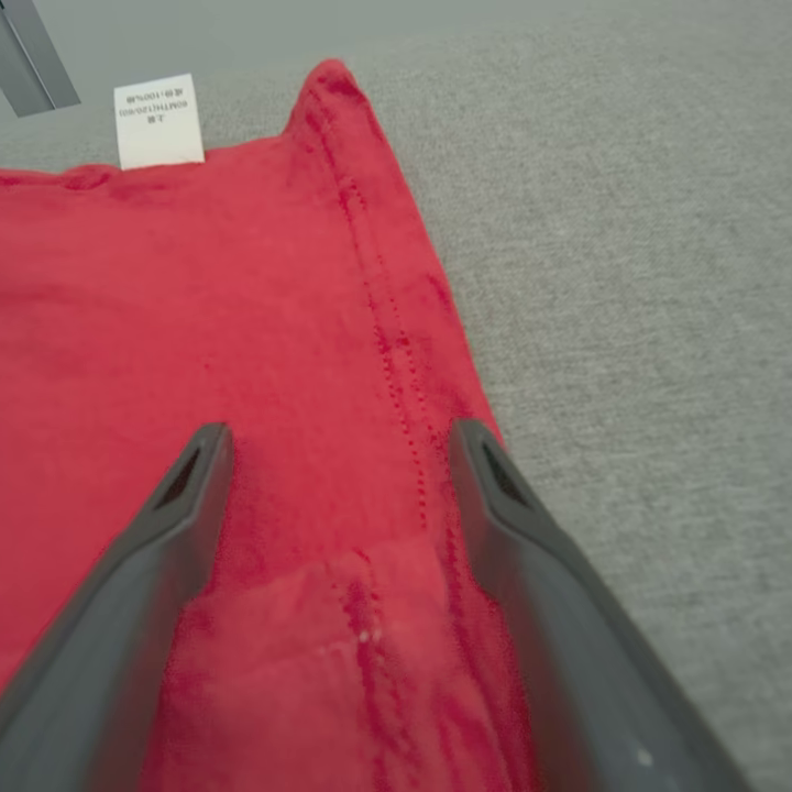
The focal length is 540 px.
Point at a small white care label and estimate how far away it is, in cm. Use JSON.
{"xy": [157, 121], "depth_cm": 17.3}
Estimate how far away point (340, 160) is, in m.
0.156
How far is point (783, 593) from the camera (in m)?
0.079
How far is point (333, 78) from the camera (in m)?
0.170
